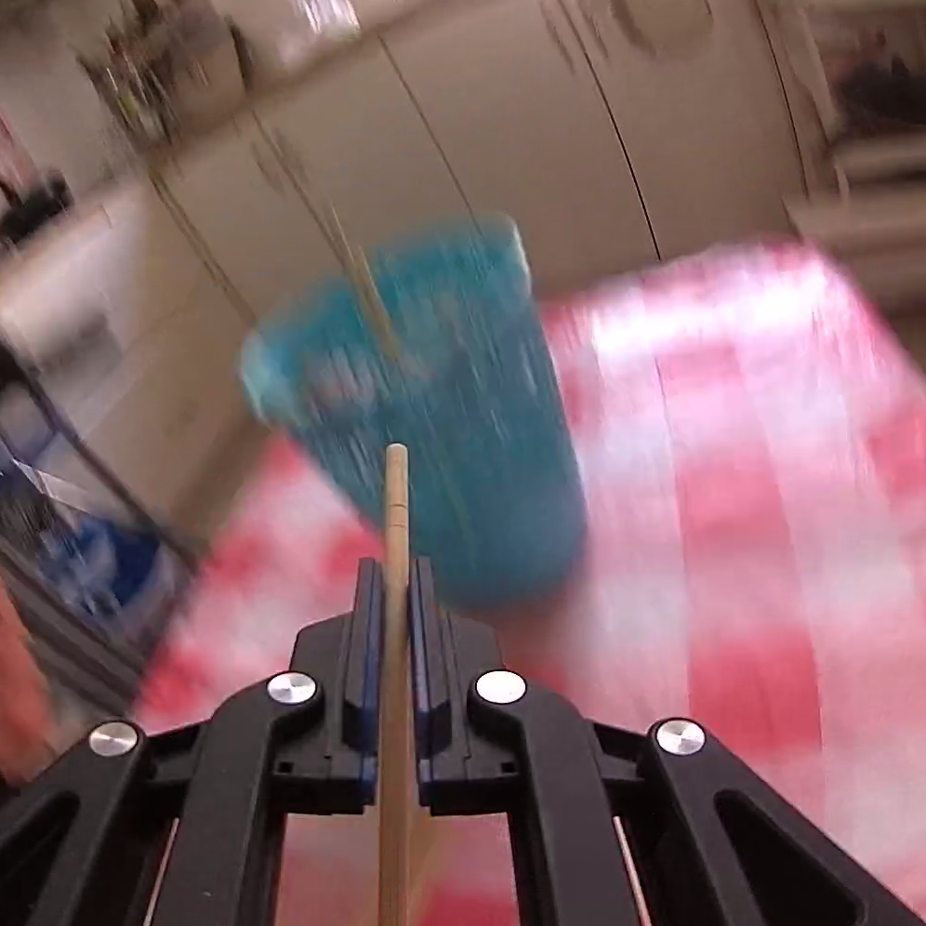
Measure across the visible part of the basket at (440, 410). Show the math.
Physical size ~ 10.8 cm
Opposite edges: (311, 458), (560, 394)
Apparent size = sqrt((560 - 311)**2 + (458 - 394)**2) = 257 px
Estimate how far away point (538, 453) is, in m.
0.234
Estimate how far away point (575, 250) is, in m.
1.192
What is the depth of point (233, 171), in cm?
129.9
